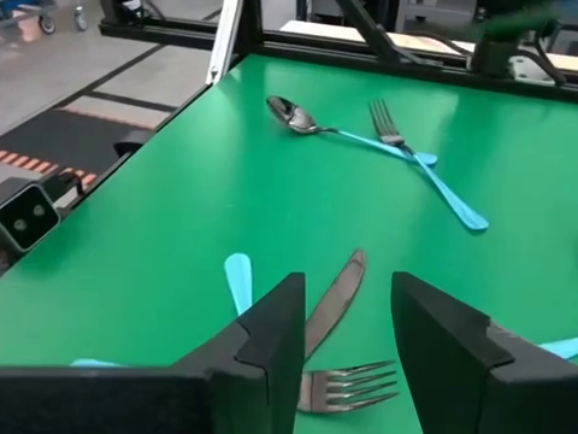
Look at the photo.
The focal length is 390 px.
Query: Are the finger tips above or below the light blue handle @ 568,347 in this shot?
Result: Above.
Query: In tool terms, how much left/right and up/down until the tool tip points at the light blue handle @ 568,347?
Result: Right 16.4 centimeters, down 11.8 centimeters.
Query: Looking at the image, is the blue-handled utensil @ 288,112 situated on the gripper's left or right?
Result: Left.
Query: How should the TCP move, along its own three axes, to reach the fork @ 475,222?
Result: Right 13.5 centimeters, down 6.9 centimeters, forward 22.6 centimeters.
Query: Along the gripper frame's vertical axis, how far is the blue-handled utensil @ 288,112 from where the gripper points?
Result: Up 1.4 centimeters.
